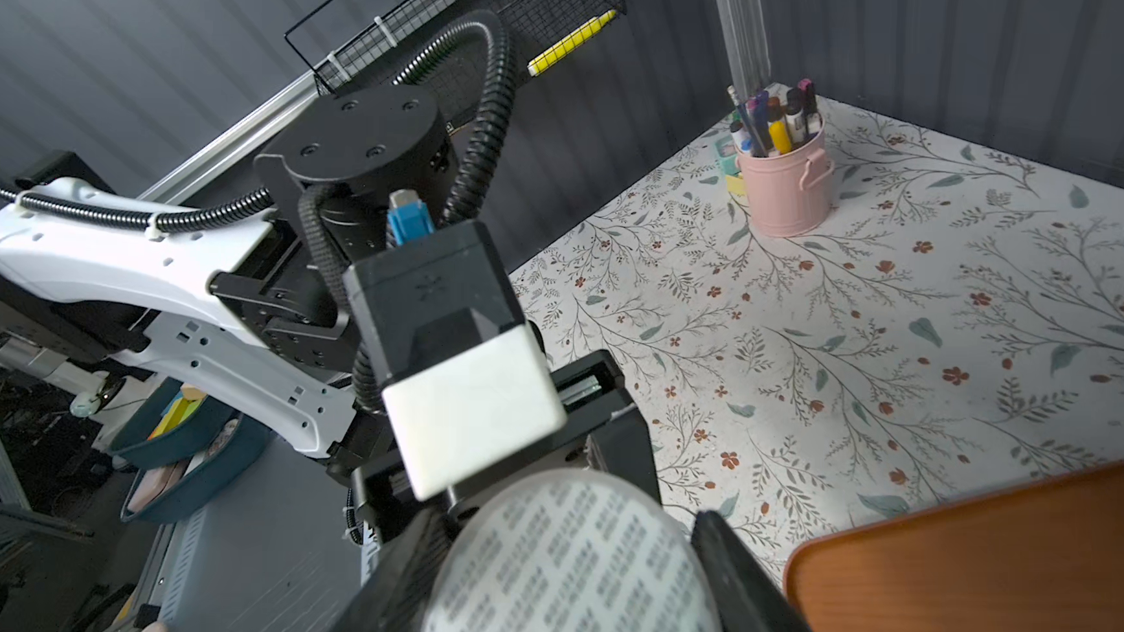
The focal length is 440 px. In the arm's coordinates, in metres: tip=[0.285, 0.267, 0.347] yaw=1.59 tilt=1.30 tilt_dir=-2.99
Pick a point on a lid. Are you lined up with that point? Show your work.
Lid: pixel (572, 581)
Going straight down, the gripper lands at: (577, 538)
Error right in the picture ~ 0.007 m
Error up in the picture ~ -0.013 m
Picture right, in the arm's axes = (cos(yaw), sin(yaw)) = (cos(1.59), sin(1.59)) = (-0.019, 1.000)
Picture up, in the arm's axes = (-sin(yaw), cos(yaw)) = (-1.000, -0.019)
Move = error right * picture right + error up * picture up = 0.007 * (-0.019, 1.000) + (-0.013) * (-1.000, -0.019) = (0.013, 0.007) m
Goal = tip + move = (0.285, 0.267) + (0.013, 0.007) = (0.298, 0.274) m
Length of the move = sqrt(0.013**2 + 0.007**2) = 0.015 m
Lined up (within 0.02 m)? 0.015 < 0.02, so yes
